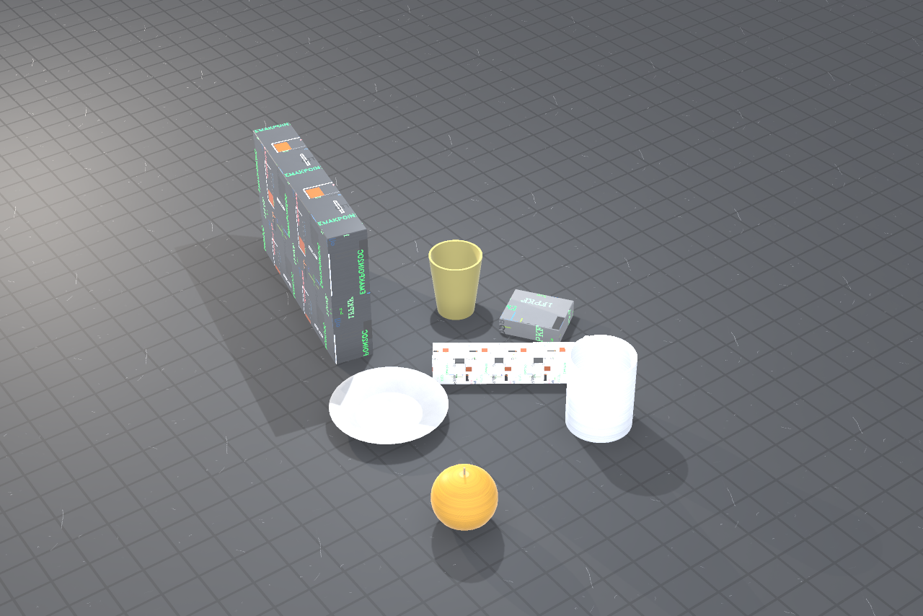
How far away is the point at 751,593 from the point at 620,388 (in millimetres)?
310

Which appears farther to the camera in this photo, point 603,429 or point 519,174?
point 519,174

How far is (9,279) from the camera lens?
89.64 inches

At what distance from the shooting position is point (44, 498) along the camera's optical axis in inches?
74.88

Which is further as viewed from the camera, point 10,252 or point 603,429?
point 10,252

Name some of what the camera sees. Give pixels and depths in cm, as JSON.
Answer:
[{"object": "box", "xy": [314, 242], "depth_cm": 205.0}, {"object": "mug", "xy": [599, 396], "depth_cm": 193.4}]

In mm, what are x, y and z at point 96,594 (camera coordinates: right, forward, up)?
(-421, 1774, -331)

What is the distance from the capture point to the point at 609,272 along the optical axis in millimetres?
2285

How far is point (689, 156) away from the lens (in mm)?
2549

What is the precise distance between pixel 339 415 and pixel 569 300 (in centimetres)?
39.1

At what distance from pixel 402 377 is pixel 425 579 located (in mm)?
356

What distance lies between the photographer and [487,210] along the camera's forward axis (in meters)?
2.422

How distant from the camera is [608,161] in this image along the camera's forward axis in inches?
99.97

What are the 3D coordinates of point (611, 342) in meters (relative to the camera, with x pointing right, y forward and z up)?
(0.193, 1.986, -0.044)

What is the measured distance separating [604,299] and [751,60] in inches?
31.70

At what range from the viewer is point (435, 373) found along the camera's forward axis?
2.065 meters

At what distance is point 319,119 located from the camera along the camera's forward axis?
265.5cm
